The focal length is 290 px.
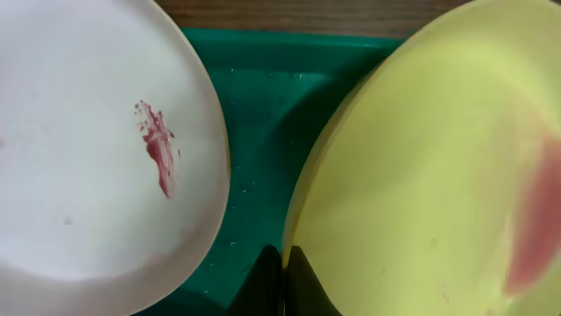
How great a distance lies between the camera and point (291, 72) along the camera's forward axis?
15.2 centimetres

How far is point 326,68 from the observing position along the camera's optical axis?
0.496 ft

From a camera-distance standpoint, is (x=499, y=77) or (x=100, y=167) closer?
(x=499, y=77)

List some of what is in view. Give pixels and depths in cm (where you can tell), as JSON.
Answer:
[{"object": "yellow-green plate", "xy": [421, 175]}, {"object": "pale blue plate", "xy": [88, 158], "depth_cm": 15.3}]

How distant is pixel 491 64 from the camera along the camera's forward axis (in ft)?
0.375

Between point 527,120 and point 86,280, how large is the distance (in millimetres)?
247

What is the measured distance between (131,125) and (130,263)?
8.2cm

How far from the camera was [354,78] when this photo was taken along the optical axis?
0.153 meters

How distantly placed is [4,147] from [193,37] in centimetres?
11.7

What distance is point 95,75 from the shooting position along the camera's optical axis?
138 millimetres

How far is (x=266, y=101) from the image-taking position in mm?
155

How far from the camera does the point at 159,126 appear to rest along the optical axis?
144 mm

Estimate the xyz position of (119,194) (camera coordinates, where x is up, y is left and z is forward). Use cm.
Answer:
(-2.0, 9.1, 15.7)

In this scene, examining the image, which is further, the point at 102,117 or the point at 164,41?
the point at 102,117

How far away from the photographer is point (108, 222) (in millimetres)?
161

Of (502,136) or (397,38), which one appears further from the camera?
(397,38)

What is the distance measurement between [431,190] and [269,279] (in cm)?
8.5

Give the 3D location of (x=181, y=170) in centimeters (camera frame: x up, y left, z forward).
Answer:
(-0.6, 5.3, 15.1)
